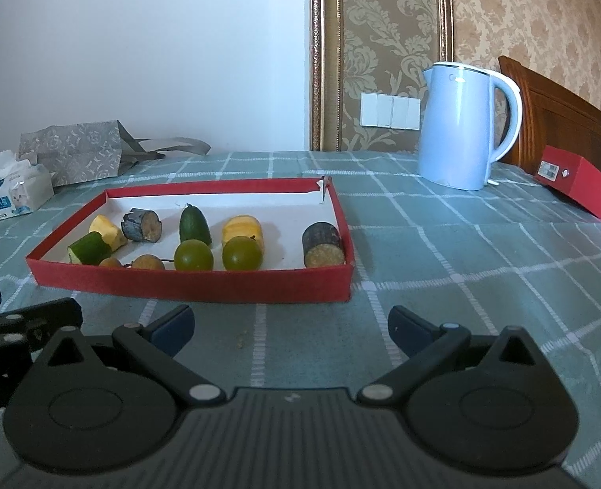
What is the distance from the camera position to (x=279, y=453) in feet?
0.14

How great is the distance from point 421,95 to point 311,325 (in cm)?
74.2

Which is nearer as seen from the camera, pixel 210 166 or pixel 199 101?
pixel 210 166

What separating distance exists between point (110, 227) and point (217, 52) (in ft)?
2.09

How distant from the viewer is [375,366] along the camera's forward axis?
17.3 centimetres

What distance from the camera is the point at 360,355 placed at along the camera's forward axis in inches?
7.13

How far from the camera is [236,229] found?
0.28m

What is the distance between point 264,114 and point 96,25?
63.7 centimetres

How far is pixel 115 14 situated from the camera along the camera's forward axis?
0.53 metres

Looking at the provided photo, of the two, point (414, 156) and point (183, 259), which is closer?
point (183, 259)

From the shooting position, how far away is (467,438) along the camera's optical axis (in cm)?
3.9

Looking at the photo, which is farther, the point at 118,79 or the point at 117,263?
the point at 118,79

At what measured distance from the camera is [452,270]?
0.862 ft

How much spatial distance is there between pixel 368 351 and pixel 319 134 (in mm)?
629

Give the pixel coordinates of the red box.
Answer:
(577,182)

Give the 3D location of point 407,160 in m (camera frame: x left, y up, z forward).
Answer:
(-0.246, 0.191, 0.625)

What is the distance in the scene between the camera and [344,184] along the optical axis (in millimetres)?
466

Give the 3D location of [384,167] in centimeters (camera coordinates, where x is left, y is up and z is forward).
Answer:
(-16.7, 15.0, 55.3)
